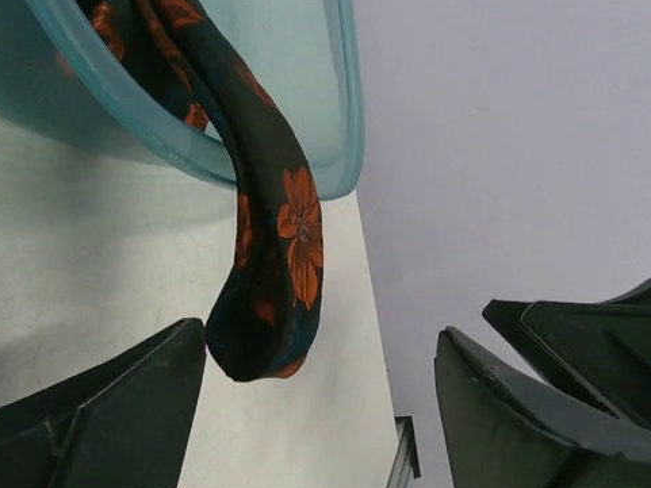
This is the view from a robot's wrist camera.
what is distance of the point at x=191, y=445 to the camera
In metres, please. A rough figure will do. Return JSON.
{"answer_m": 0.25}
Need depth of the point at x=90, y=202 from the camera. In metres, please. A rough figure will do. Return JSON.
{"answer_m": 0.21}
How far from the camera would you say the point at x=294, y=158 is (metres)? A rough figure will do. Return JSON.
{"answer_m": 0.16}
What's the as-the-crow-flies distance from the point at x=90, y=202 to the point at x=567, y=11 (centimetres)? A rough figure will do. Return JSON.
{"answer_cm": 52}
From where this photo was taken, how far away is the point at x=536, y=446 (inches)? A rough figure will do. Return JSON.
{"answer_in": 3}
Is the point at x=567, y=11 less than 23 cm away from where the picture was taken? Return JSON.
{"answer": false}
